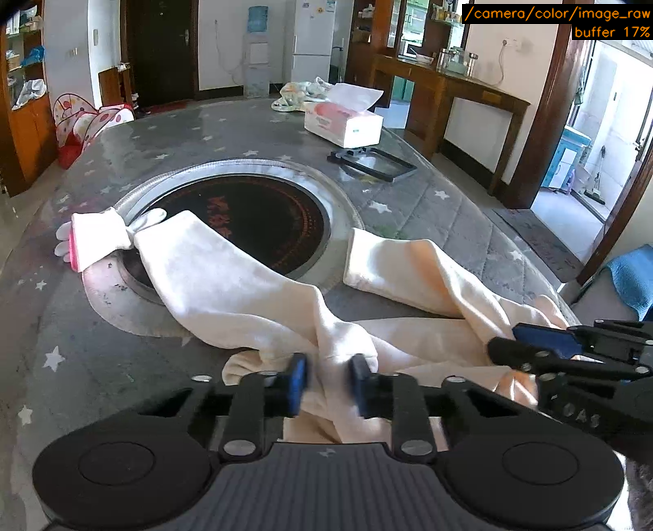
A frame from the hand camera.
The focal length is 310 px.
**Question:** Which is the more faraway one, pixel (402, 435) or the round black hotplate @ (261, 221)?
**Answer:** round black hotplate @ (261, 221)

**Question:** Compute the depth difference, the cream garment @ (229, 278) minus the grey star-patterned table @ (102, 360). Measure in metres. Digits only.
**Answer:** 0.070

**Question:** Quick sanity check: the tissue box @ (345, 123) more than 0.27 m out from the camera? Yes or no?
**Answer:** yes

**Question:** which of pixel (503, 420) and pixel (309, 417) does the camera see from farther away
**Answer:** pixel (309, 417)

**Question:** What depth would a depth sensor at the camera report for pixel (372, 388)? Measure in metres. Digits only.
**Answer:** 0.101

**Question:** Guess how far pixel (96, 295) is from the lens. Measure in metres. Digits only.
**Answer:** 0.224

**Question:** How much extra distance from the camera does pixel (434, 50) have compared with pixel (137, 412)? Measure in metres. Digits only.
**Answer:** 2.031

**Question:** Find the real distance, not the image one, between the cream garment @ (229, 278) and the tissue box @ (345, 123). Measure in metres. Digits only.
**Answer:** 0.333

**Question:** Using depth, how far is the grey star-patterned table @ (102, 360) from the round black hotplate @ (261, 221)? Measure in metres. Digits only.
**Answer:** 0.215

